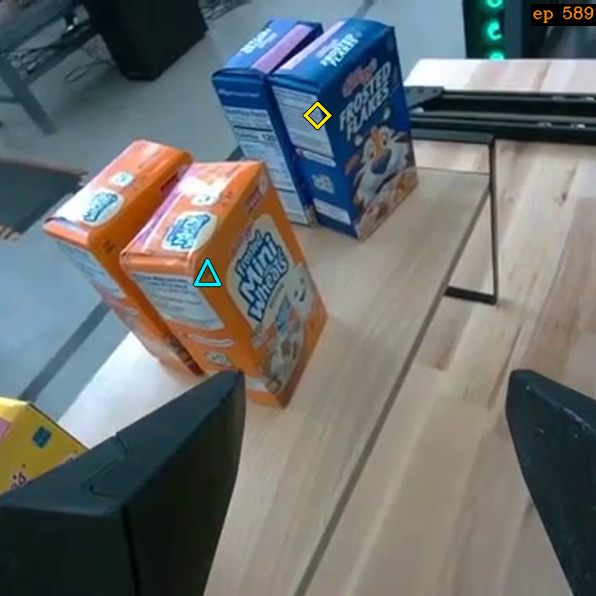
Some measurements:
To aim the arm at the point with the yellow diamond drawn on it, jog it 2.1 cm left and 5.2 cm up.
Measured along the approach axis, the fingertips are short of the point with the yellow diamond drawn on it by 22.8 cm.
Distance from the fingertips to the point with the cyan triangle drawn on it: 14.2 cm.
